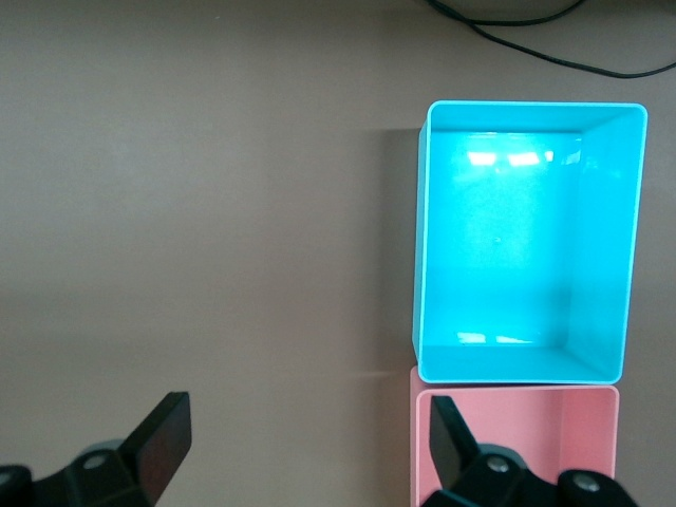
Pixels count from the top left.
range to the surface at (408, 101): 54.1 centimetres
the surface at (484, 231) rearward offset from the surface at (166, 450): 43.0 centimetres
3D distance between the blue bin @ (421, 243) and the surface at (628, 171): 24.7 centimetres
